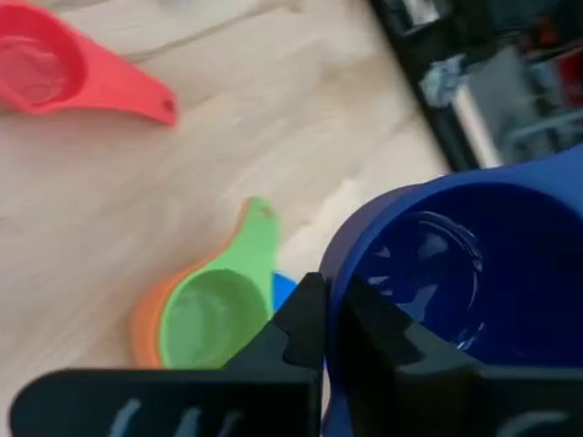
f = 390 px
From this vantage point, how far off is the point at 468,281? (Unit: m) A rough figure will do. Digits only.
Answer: 0.13
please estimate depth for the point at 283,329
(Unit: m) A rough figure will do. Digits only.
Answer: 0.07
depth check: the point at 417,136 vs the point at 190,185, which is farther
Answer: point at 417,136
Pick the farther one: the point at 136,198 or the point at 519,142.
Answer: point at 519,142
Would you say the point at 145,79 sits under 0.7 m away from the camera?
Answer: Yes
